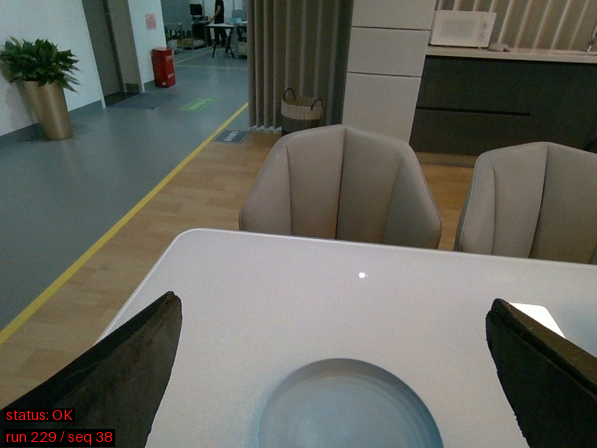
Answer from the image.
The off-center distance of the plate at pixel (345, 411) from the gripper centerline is 50 millimetres to the right.
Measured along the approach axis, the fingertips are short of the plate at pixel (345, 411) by 204 millimetres.
